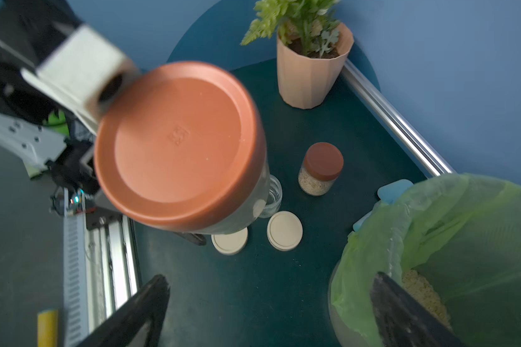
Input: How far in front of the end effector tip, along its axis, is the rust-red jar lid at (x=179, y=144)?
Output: 2.3 cm
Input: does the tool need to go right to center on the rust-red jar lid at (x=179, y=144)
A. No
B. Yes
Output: A.
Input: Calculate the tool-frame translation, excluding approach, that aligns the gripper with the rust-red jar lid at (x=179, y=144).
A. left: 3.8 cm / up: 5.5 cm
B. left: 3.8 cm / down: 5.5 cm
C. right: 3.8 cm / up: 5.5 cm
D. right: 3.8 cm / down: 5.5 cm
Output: A.
